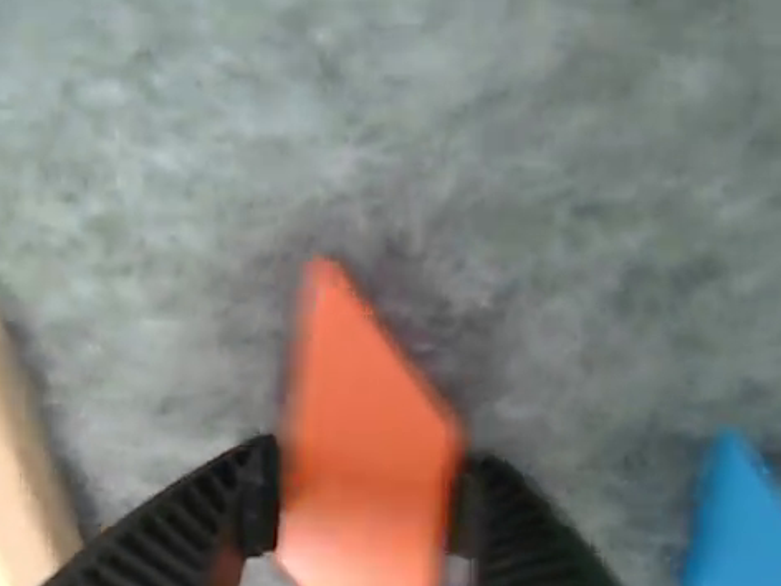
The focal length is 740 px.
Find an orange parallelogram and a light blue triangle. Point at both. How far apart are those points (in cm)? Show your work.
Orange parallelogram: pixel (359, 525), depth ≈ 11.8 cm
Light blue triangle: pixel (752, 583), depth ≈ 10.9 cm
Offset across the image ≈ 5.7 cm
Depth offset = 11.8 − 10.9 = 0.9 cm
Distance = √(offset across the image² + depth offset²) = √(5.7² + 0.9²) = 5.8 cm
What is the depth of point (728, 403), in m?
0.113
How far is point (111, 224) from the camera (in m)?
0.124
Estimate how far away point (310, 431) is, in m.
0.119
